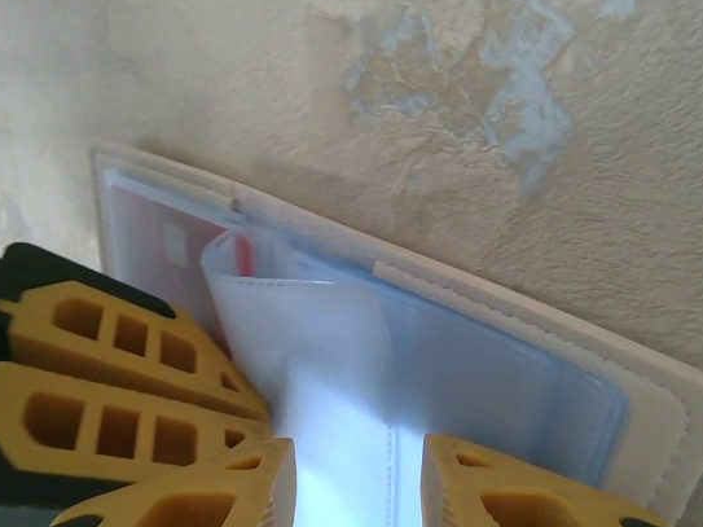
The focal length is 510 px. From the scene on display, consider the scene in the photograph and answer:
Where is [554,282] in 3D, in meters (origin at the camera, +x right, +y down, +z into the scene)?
(0.032, 0.003, 0.080)

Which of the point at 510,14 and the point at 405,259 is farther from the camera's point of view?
the point at 405,259

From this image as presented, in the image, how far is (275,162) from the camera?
113mm

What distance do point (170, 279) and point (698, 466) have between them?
128 millimetres

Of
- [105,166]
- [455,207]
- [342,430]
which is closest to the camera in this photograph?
[455,207]

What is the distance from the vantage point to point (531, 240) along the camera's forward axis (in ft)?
0.26

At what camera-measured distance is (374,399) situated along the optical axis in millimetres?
105

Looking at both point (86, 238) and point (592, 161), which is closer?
point (592, 161)

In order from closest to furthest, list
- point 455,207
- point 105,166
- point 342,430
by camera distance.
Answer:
point 455,207 < point 342,430 < point 105,166

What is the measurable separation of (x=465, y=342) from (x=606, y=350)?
0.076ft

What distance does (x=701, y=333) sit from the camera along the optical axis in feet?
0.23

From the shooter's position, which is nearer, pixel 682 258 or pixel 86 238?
pixel 682 258

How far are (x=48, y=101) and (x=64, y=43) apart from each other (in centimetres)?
2.7

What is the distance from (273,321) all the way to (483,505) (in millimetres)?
64

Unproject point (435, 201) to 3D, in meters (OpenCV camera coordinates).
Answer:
(0.015, -0.011, 0.090)

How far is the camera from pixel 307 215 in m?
0.11

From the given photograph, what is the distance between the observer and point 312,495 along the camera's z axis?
0.13m

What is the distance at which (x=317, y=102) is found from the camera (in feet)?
0.33

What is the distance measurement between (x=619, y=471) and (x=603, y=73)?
0.196 ft

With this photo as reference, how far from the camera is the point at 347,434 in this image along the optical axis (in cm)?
11.2

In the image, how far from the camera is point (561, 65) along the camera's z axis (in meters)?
0.07

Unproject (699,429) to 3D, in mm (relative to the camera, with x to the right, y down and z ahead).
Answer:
(49, 23, 70)

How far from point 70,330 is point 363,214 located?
0.231 ft
